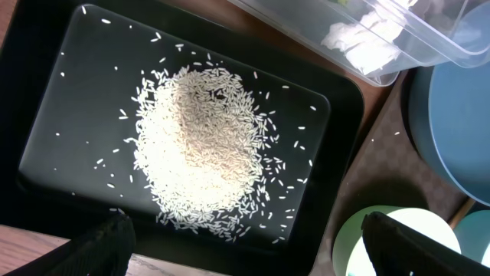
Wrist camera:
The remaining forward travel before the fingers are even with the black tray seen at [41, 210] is 8.2cm.
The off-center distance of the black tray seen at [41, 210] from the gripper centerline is 16.5cm left.
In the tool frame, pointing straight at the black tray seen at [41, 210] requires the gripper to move down.
